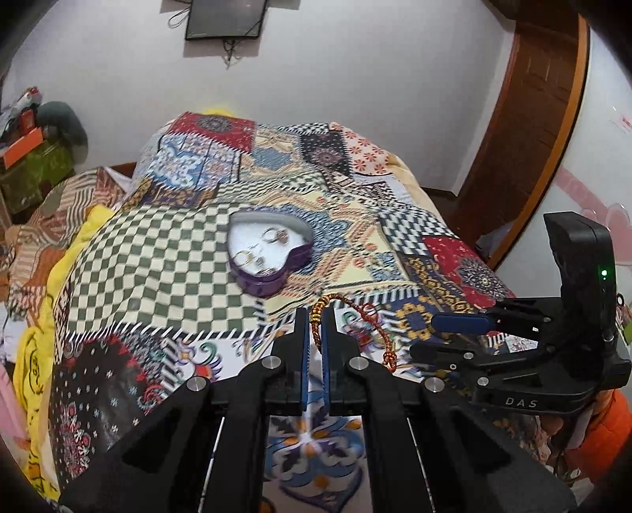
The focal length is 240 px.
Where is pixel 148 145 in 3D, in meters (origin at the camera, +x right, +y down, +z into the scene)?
(-0.425, -0.276, 0.459)

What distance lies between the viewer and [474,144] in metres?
1.669

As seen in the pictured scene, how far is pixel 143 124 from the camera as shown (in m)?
0.987

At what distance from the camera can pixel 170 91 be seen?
0.927 meters

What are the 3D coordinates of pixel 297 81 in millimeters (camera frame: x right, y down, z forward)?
(-109, -985, 1121)

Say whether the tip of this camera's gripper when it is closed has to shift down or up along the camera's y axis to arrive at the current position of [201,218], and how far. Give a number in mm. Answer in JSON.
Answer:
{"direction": "up", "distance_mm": 81}

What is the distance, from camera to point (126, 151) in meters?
1.046

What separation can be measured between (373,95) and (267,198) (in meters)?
1.383

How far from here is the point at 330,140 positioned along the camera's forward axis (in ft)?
2.323

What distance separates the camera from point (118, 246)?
0.209m

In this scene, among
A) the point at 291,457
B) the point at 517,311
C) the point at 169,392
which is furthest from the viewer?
the point at 517,311

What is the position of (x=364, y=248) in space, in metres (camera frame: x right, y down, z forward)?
(0.055, -0.007, 0.279)

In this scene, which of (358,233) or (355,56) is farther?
(355,56)

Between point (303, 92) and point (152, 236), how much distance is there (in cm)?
132.3

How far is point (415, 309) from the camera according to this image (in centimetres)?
22.1

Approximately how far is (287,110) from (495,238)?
5.133 feet

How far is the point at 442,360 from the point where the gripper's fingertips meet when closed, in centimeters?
9.8

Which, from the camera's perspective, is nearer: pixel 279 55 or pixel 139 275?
pixel 139 275

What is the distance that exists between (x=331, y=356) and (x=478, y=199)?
2207mm

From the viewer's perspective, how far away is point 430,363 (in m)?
0.153

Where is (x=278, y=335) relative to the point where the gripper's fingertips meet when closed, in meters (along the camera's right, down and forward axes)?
(-0.032, 0.032, 0.062)

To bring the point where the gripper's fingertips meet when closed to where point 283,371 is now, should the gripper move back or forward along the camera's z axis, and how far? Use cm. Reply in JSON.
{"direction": "back", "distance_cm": 5.5}

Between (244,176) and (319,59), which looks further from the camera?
(319,59)

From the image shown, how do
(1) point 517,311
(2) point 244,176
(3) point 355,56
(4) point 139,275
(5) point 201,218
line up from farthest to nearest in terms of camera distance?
(3) point 355,56 → (2) point 244,176 → (5) point 201,218 → (4) point 139,275 → (1) point 517,311

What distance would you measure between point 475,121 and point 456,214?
881 millimetres

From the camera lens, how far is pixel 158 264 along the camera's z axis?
8.81 inches

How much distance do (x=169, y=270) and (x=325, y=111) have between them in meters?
1.414
